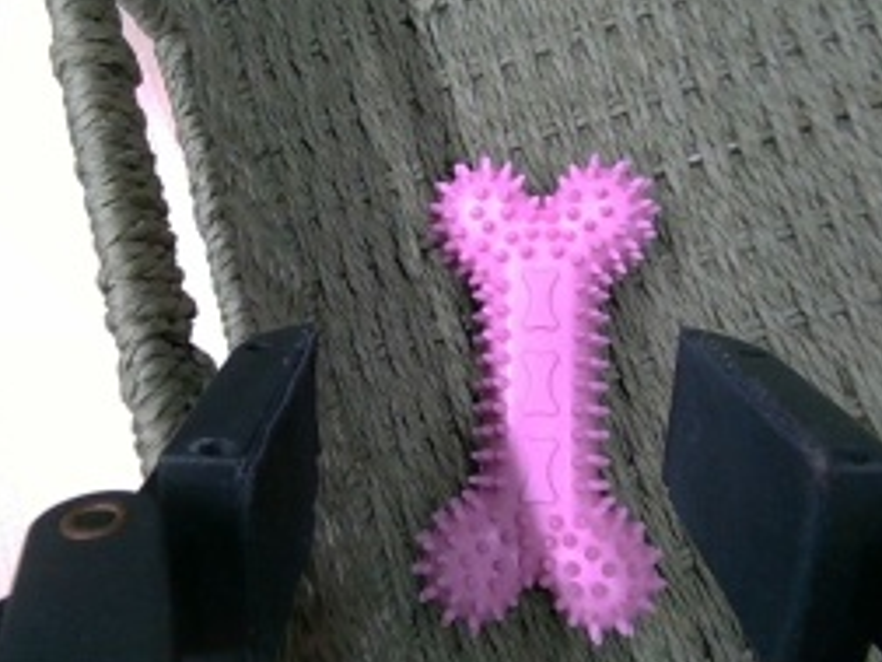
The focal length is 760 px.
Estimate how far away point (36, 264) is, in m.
0.244
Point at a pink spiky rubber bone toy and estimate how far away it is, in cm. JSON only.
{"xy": [537, 527], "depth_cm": 18.0}
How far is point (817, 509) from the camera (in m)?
0.070
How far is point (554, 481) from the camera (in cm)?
18.1
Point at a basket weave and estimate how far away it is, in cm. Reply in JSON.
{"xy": [866, 71], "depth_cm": 21.4}
